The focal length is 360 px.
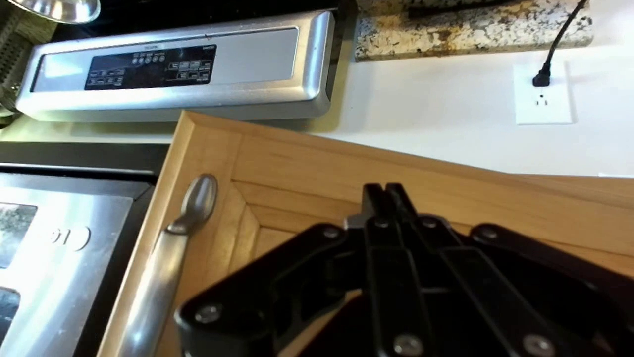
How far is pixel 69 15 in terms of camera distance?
0.82 meters

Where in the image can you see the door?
[307, 163]

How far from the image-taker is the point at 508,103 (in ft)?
2.05

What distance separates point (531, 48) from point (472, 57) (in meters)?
0.10

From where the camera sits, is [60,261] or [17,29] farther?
[17,29]

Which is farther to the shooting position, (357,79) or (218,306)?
(357,79)

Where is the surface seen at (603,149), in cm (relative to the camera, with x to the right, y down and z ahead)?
(43.1, -4.5, 55.2)

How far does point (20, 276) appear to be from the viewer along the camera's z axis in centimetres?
25.4

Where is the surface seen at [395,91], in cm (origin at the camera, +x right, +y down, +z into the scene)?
(14.7, -17.0, 70.1)

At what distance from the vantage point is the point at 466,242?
4.82 inches

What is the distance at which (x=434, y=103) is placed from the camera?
2.186ft

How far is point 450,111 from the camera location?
25.60 inches

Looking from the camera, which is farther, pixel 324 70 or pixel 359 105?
pixel 359 105

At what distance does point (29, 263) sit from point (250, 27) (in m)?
0.54

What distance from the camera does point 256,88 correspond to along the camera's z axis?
624 mm

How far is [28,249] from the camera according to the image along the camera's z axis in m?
0.26

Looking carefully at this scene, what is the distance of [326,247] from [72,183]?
25.2 centimetres

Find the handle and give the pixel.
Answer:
(161,267)

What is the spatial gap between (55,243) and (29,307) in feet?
0.14

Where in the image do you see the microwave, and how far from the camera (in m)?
(64,287), 0.239 m
